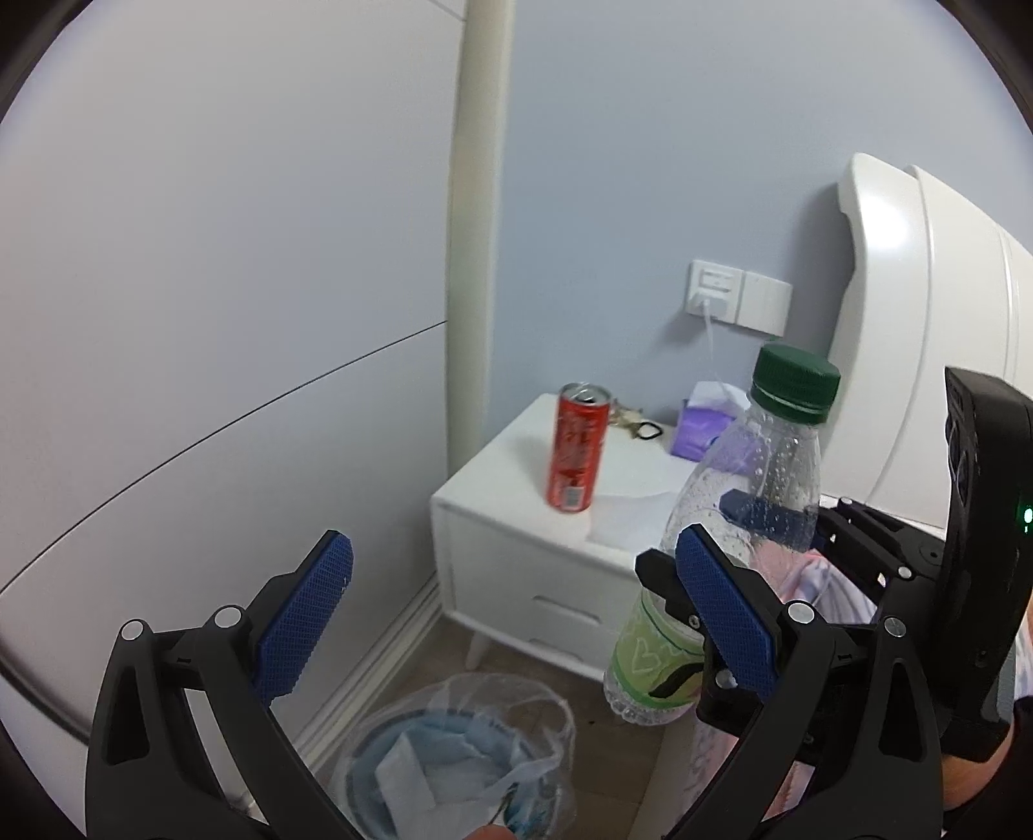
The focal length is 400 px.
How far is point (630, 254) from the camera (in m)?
0.581
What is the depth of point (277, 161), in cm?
28.5
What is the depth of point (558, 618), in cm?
49.5
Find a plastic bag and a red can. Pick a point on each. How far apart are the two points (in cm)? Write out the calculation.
Plastic bag: pixel (471, 751), depth ≈ 40.3 cm
Red can: pixel (582, 412), depth ≈ 39.2 cm
Offset in the image plane ≈ 47.4 cm
Depth offset = 40.3 - 39.2 = 1.1 cm
Distance = √(offset in the image plane² + depth offset²) = √(47.4² + 1.1²) = 47.4 cm
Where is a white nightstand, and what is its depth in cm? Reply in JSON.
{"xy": [521, 576], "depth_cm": 48.2}
